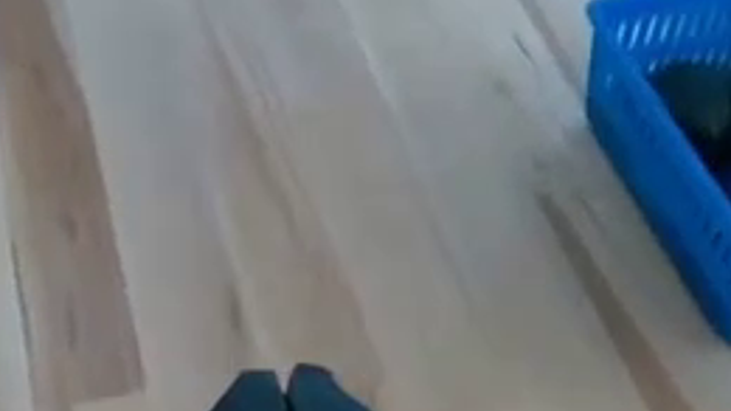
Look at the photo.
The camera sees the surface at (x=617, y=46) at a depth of 38.2 cm.
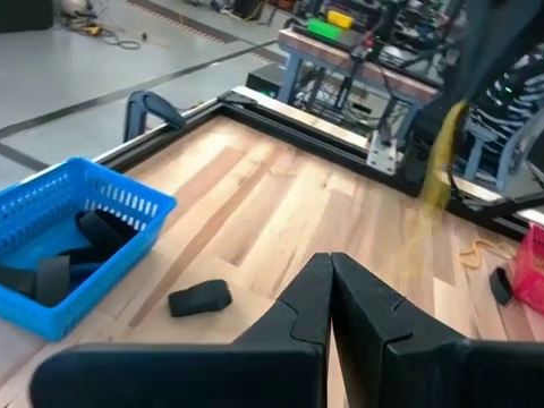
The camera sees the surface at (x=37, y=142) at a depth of 194.5 cm.
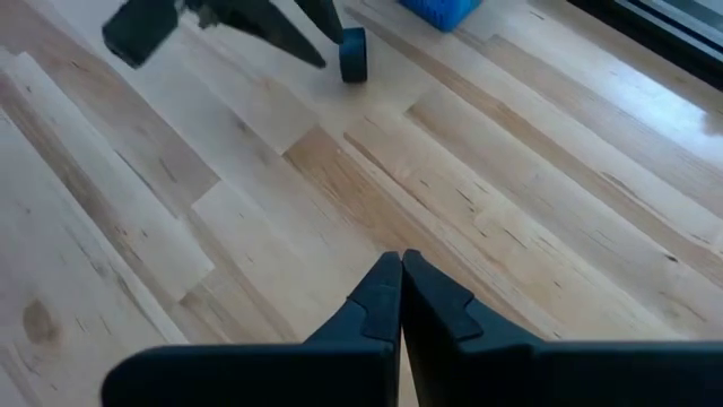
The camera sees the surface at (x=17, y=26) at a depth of 33.4 cm.
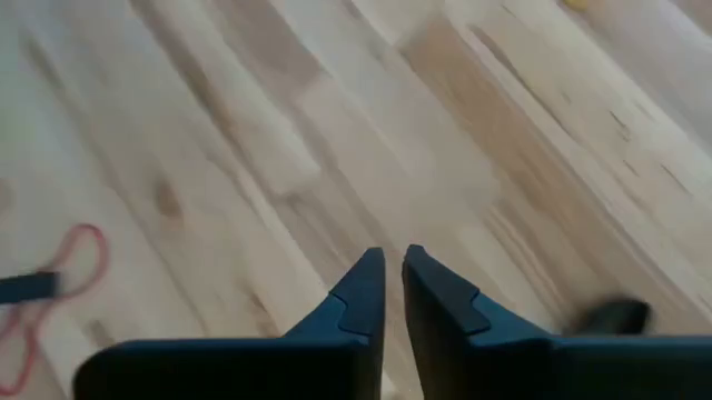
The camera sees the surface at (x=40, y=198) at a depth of 29.4 cm.
